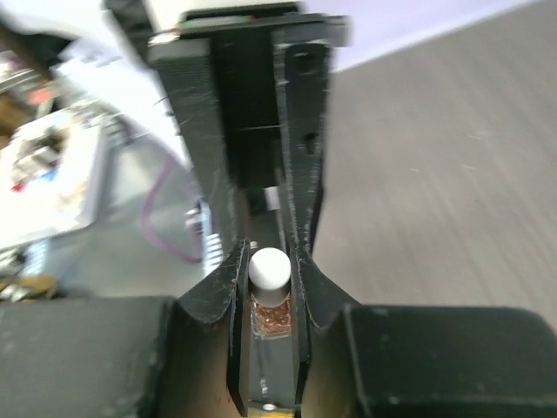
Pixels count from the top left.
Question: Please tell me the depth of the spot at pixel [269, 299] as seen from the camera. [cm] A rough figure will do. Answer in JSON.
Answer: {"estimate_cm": 12}

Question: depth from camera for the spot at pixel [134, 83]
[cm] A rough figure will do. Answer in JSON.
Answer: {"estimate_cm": 40}

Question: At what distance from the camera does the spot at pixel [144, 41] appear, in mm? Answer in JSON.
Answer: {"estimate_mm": 227}

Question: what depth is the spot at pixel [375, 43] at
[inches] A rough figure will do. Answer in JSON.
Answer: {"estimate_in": 25}

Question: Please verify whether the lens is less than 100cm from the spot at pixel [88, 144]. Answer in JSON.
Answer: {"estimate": true}

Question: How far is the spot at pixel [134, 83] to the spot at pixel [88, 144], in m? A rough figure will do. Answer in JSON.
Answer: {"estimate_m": 0.38}

